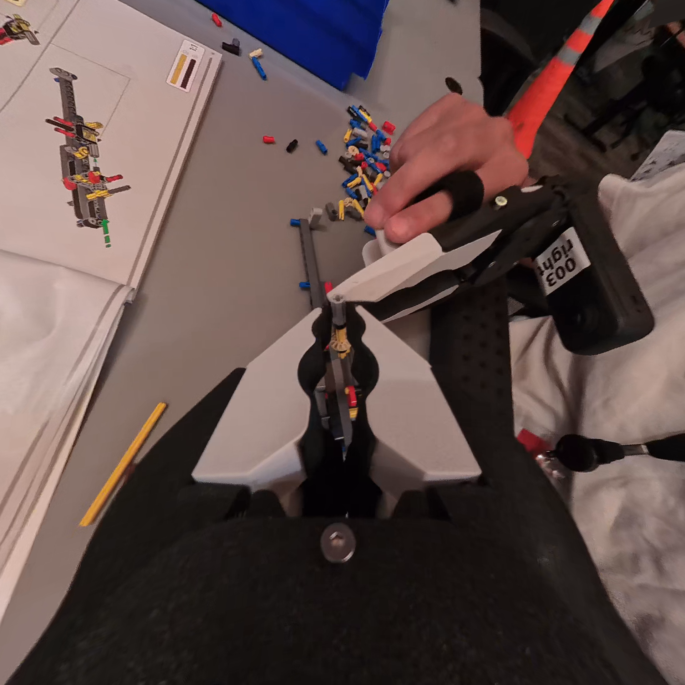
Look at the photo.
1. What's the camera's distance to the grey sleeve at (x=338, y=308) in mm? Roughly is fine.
Approx. 149 mm.
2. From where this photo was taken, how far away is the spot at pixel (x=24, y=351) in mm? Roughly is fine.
Approx. 162 mm.
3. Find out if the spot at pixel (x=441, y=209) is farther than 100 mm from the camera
Yes.
